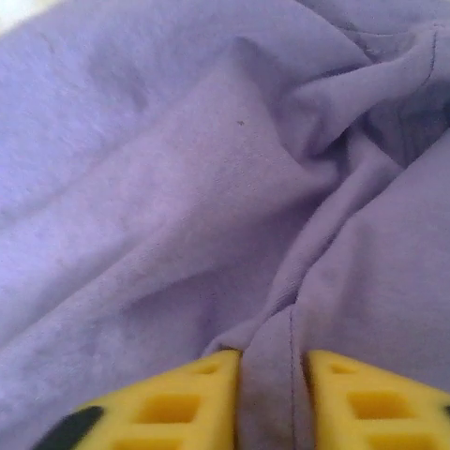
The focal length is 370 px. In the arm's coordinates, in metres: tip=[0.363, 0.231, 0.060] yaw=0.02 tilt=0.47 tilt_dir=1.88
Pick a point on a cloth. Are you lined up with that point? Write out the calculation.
Cloth: at (274, 180)
Going straight down, the gripper lands at: (275, 368)
Offset right in the picture ≈ -0.002 m
Offset up in the picture ≈ 0.050 m
Picture right, in the arm's axes = (cos(yaw), sin(yaw)) = (cos(0.02), sin(0.02)) = (1.000, 0.020)
Picture up, in the arm's axes = (-sin(yaw), cos(yaw)) = (-0.020, 1.000)
Move = offset right × picture right + offset up × picture up = -0.002 × (1.000, 0.020) + 0.050 × (-0.020, 1.000) = (-0.003, 0.050) m
New position = tip + move = (0.363, 0.231) + (-0.003, 0.050) = (0.360, 0.281) m
Length of the move = √((-0.003)² + 0.050²) = 0.050 m
Lined up (within 0.02 m)? 0.050 ≥ 0.02, so no
